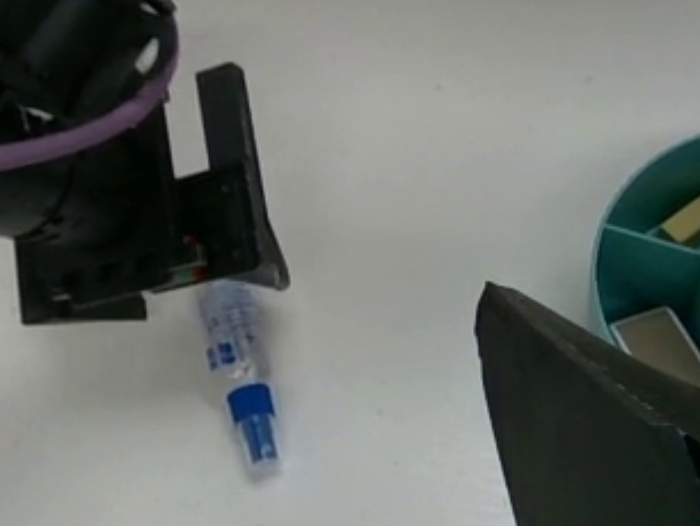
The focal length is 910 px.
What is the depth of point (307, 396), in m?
0.478
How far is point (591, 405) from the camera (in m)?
0.100
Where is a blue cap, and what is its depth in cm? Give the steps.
Position in the image: (252, 405)
Endpoints: (247, 387), (262, 465)
Size in pixels = √((262 − 247)² + (465 − 387)²) = 79 px
Actual size ≈ 3.9 cm
Distance = focal length × actual size ÷ size in pixels = 910 × 3.9 ÷ 79 = 44.9 cm
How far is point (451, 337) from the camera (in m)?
0.472
